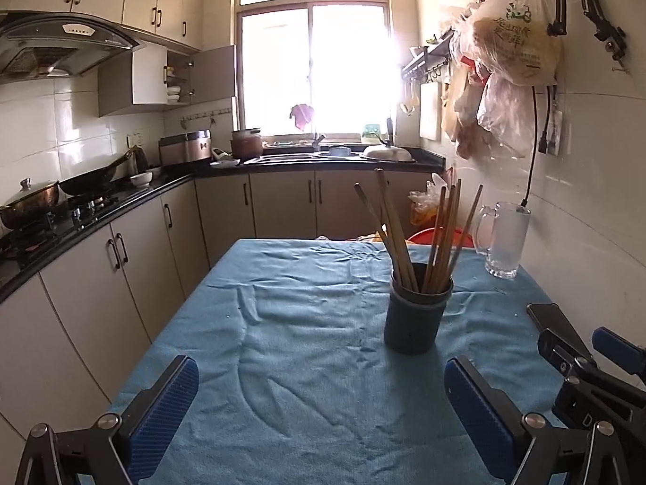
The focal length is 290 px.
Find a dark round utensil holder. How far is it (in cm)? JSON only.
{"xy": [414, 316], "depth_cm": 34.2}
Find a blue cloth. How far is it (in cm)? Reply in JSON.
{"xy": [320, 446], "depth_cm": 26.1}
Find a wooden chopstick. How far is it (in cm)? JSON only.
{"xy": [396, 271], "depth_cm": 36.2}
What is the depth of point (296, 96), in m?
1.892
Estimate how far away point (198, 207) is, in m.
1.651
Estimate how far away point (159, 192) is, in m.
1.234
